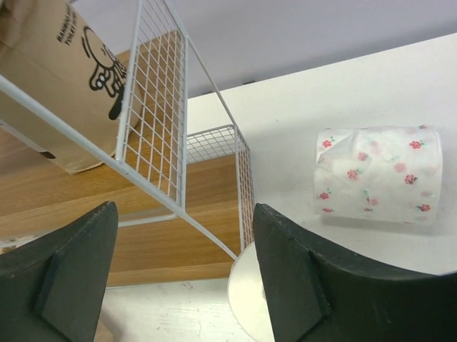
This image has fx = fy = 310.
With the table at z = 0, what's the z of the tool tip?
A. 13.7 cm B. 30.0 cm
B.

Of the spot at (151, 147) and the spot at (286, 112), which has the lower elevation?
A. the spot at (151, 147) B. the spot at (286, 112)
B.

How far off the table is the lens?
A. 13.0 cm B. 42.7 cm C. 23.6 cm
B.

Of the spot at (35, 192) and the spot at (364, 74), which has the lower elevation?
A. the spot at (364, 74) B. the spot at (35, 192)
A.

